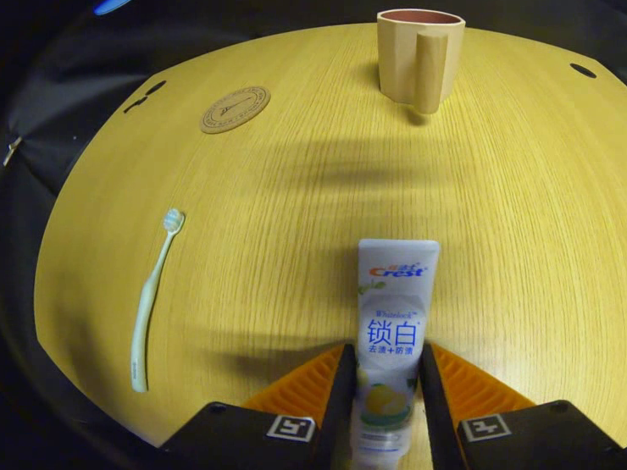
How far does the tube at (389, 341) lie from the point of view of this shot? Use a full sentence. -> In this image, the depth of the tube at (389, 341) is roughly 111mm.
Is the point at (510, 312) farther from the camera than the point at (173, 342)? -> no
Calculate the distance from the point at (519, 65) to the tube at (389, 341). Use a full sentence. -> The segment joining the point at (519, 65) and the tube at (389, 341) has a length of 421mm.
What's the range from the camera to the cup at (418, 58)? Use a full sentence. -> The cup at (418, 58) appears at a camera distance of 141mm.
